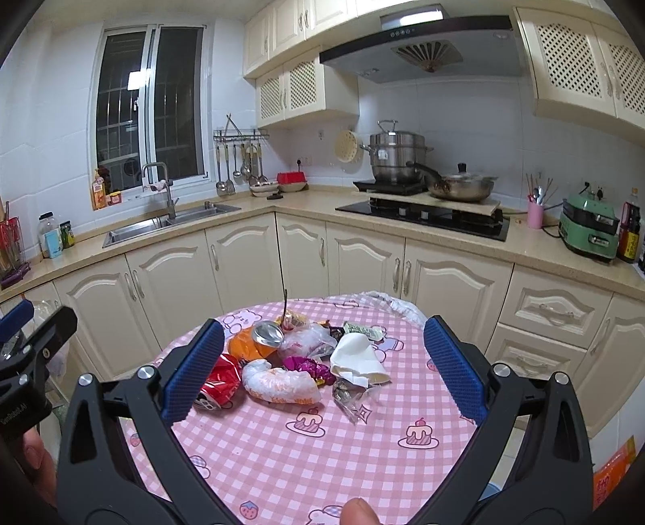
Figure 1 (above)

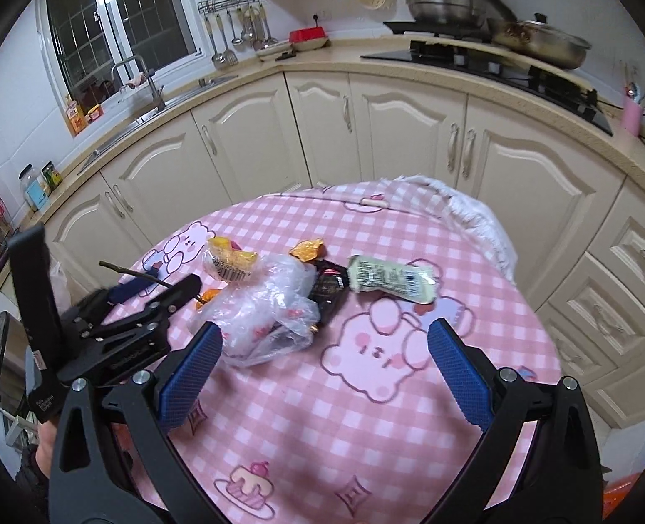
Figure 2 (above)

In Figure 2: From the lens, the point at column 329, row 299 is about 0.211 m away.
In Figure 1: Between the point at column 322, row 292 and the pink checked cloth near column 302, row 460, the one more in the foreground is the pink checked cloth near column 302, row 460.
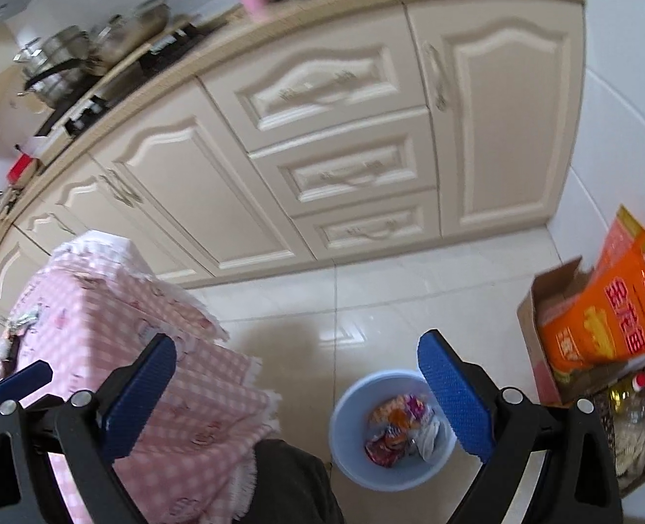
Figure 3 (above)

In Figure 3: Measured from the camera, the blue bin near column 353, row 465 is 0.525 m away.
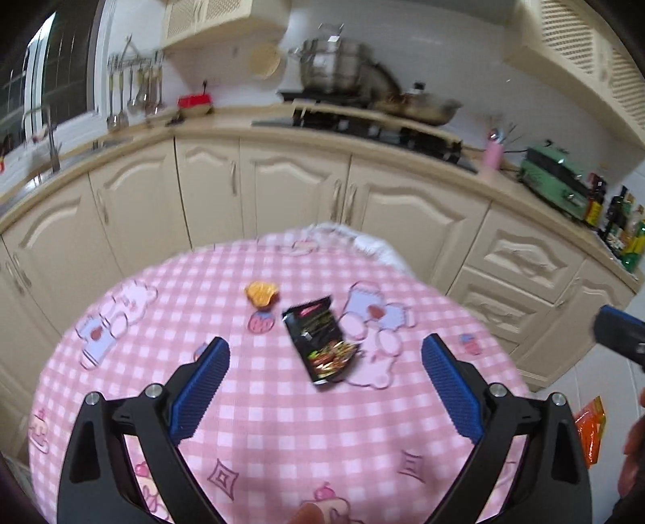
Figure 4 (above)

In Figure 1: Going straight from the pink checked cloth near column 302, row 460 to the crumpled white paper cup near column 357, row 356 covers 0.189 m.
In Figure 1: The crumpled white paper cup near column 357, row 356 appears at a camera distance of 0.369 m.
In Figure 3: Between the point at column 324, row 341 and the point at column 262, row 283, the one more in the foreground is the point at column 324, row 341.
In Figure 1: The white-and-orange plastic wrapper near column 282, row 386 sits 0.300 m from the camera.
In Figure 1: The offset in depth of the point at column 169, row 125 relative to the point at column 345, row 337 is 0.979 m.
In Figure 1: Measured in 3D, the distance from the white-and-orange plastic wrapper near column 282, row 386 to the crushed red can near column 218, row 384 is 0.095 m.
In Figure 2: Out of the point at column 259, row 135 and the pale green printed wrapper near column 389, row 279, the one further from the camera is the point at column 259, row 135.
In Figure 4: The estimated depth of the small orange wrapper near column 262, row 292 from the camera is 0.263 m.
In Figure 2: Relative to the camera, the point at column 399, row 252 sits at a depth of 0.247 m.
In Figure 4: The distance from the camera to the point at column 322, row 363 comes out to 0.204 m.
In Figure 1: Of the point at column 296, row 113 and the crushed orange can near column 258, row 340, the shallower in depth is the crushed orange can near column 258, row 340.
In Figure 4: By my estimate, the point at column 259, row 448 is 0.149 m from the camera.
